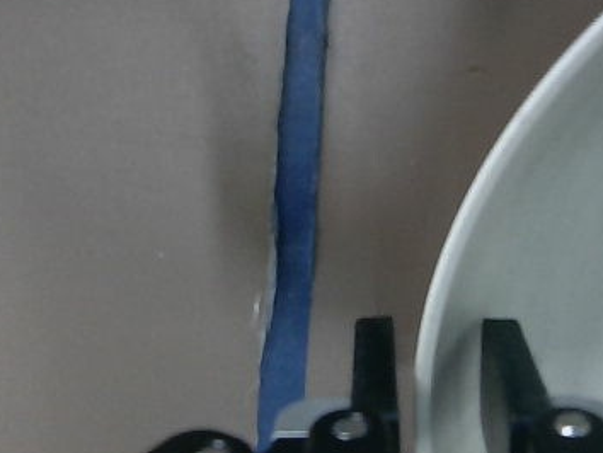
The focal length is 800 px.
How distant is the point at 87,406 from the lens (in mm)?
192

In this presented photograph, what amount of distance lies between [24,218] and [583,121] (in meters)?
0.117

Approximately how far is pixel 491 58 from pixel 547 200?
0.103 ft

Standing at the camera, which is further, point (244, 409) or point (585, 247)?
point (244, 409)

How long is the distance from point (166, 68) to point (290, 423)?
2.81 inches

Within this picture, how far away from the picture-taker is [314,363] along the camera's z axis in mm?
180

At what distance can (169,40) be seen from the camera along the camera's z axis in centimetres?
15.5

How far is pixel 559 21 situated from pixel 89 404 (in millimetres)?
134

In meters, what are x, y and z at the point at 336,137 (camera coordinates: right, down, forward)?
(0.007, -0.018, 0.158)

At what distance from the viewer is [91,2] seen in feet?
0.504

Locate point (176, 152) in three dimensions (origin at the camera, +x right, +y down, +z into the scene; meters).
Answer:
(-0.025, -0.015, 0.164)

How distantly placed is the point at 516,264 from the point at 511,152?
0.025m

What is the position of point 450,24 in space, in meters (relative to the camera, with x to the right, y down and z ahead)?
(0.028, -0.038, 0.146)

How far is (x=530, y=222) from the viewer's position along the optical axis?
0.520ft

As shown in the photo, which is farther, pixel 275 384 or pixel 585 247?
pixel 275 384

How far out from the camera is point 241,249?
0.561 ft

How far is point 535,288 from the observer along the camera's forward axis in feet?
0.536

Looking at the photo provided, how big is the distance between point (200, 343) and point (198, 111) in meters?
0.053

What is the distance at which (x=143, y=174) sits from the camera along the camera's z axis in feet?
0.547

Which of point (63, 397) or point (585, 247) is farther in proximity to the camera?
point (63, 397)

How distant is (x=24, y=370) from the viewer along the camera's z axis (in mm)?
190
